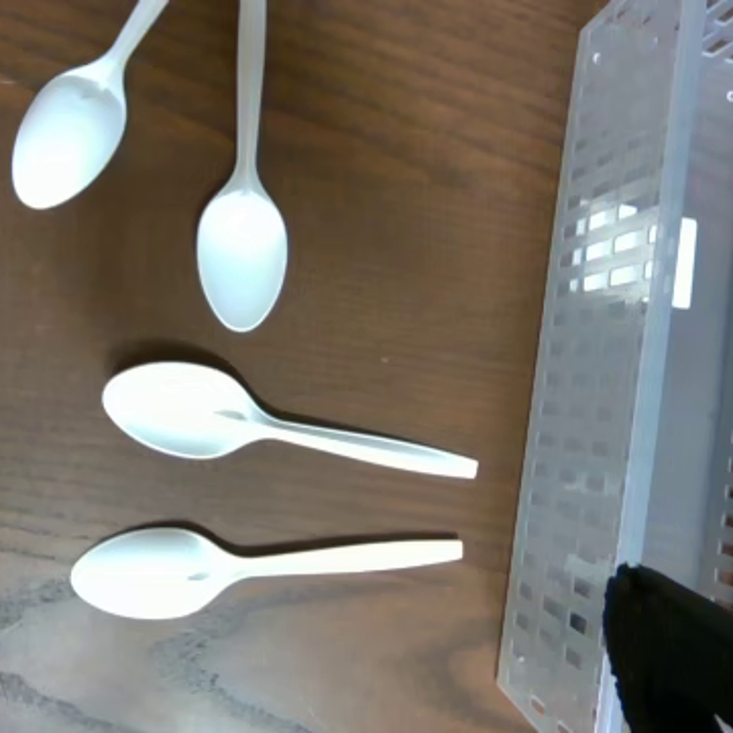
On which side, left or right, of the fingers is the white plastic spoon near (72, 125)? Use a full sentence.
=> To reach the white plastic spoon near (72, 125), the hand has to go left.
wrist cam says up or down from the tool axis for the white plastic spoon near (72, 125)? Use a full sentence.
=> To point straight at the white plastic spoon near (72, 125), the robot's hand shifts in its camera picture up.
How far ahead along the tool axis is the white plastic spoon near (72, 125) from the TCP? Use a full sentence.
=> Measured along the approach axis, the fingertips are short of the white plastic spoon near (72, 125) by 0.207 m.
